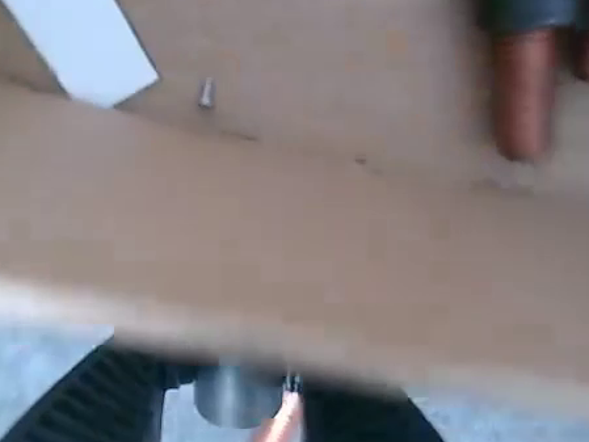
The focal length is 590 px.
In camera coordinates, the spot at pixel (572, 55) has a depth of 4.3 inches.
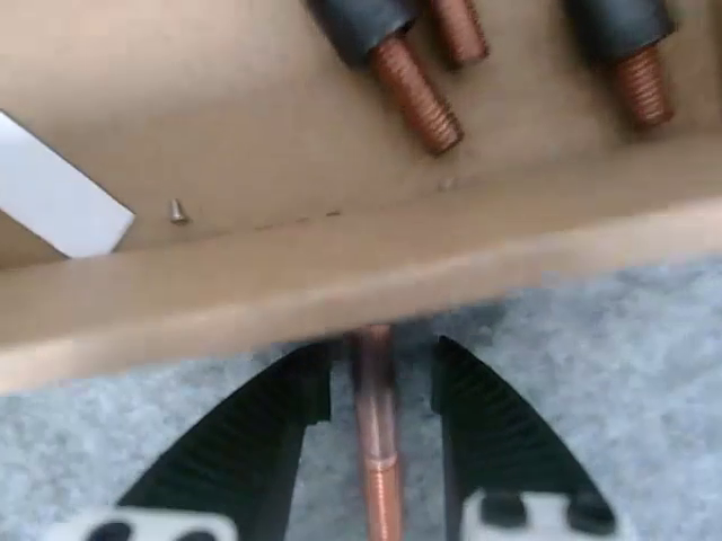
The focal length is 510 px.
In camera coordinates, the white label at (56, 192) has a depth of 4.4 inches.
